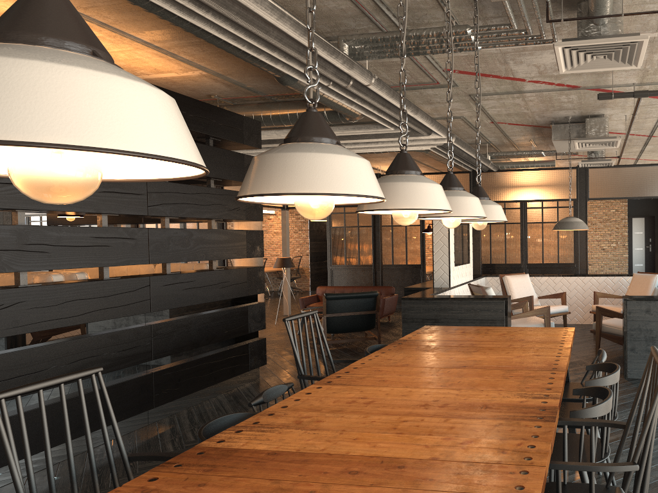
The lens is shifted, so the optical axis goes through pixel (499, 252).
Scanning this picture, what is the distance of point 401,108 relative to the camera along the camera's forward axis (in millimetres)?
2024

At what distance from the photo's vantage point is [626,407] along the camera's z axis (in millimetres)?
4526

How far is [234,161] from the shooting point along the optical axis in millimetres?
5271

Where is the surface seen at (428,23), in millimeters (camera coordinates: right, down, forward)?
(-535, -1739, 4064)

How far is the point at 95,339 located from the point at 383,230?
773cm

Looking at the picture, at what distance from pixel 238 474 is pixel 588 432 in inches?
87.8

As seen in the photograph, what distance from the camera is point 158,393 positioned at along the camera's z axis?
14.2 ft

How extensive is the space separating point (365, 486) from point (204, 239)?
4197 millimetres

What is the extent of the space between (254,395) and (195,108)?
2.70m

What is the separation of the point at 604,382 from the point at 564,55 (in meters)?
2.27

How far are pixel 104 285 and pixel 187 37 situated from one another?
6.65ft

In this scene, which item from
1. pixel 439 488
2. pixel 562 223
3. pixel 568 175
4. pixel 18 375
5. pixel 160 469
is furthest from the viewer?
pixel 568 175

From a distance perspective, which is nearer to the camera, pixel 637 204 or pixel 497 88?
pixel 497 88

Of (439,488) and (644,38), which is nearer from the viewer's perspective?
(439,488)

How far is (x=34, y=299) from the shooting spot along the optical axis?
133 inches

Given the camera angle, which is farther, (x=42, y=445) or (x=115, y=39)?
(x=115, y=39)

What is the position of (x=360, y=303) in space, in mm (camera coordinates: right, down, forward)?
(-1823, 679, 7052)

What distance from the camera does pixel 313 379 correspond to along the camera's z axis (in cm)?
291

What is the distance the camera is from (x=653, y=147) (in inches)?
392

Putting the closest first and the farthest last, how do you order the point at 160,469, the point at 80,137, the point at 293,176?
the point at 80,137 → the point at 293,176 → the point at 160,469

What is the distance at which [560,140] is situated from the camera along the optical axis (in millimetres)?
7721

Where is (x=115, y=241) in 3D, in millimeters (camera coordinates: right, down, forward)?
(-2835, -76, 3955)

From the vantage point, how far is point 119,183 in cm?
399
